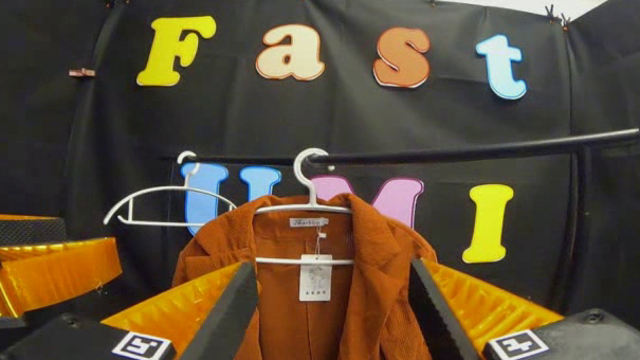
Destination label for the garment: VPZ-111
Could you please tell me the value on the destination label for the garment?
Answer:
The destination label reads VPZ-111.
What's nearer the camera in this picture, the surface at column 391, row 30 or the surface at column 580, row 171?
Answer:
surface at column 580, row 171
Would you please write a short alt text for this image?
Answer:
A brown jacket on a white hanger in front of a black backdrop with colourful letters, seen from a gripper's camera.
What's the camera depth reading for the rail at column 499, row 149, in inches? Roughly is fine.
Answer:
13
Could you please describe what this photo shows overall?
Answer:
A rust-brown jacket with a white tag hangs on a white hanger from a dark rail, with an empty white hanger to its left. Behind it, colourful letters spelling "Fast UMI" are fixed to a black fabric backdrop. Orange and black gripper fingers are visible along the lower part of the view.
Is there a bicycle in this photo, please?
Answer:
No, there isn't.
Based on this photo, what's the distance between the rail at column 499, row 149 and the surface at column 391, row 30, in inches? Roughly is fine.
Answer:
36
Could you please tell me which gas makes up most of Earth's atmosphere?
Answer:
Nitrogen makes up most of Earth's atmosphere, at about 78 percent.
